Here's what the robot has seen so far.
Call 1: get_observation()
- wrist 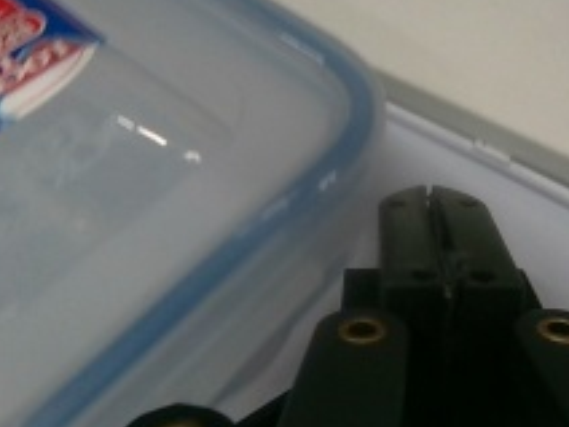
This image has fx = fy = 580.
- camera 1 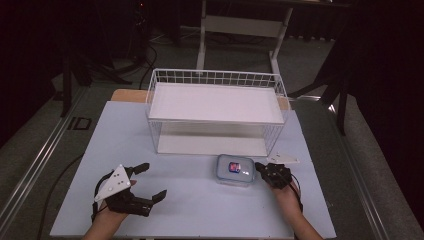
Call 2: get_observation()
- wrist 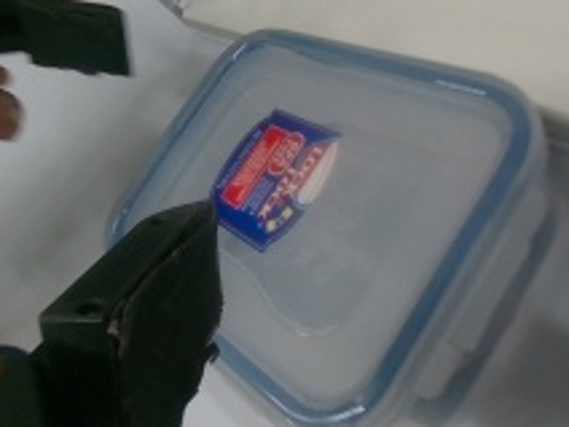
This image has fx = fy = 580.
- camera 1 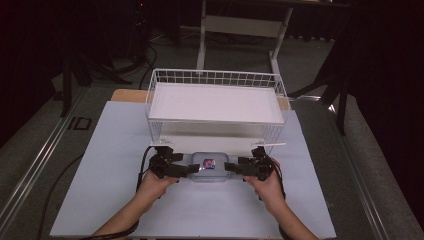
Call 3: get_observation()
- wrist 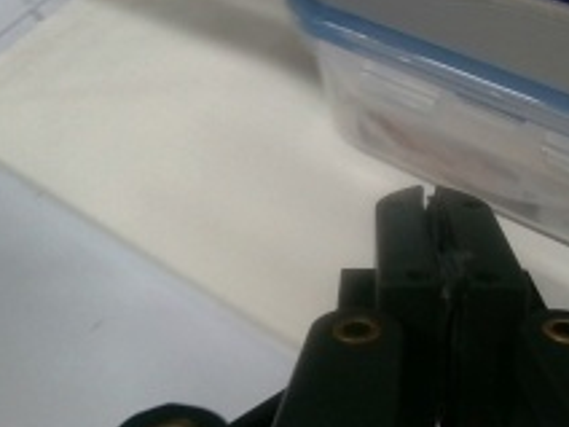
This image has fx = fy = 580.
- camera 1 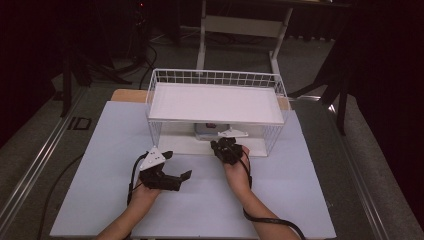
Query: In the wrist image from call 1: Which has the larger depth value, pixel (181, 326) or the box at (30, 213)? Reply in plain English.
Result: The box at (30, 213) is the more distant one.
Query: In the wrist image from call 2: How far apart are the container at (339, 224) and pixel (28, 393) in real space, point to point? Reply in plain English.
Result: approx 8.4 cm
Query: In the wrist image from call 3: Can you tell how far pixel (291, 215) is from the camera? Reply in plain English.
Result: About 16.2 cm.
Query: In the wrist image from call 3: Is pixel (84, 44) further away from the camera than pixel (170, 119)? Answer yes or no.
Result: yes
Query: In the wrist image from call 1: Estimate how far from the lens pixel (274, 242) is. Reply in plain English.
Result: Approximately 12.4 cm.
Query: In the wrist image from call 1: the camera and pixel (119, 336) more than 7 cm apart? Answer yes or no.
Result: yes
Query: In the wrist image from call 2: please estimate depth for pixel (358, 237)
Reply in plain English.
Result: About 13.3 cm from the camera.
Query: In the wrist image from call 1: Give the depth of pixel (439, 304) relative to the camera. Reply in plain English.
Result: It's 7.6 cm away.
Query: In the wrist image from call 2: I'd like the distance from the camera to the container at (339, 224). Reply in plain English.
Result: 13.8 cm.
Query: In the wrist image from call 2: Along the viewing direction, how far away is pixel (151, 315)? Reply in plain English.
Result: The depth is 7.7 cm.
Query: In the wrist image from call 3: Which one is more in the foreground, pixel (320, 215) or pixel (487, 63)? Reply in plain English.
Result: Pixel (487, 63) is closer.
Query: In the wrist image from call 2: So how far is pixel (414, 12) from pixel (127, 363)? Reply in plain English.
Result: Straight line: 18.2 cm.
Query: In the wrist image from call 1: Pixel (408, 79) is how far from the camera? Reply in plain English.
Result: The camera is 14.3 cm from pixel (408, 79).
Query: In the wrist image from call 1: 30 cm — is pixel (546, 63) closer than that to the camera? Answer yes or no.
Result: yes
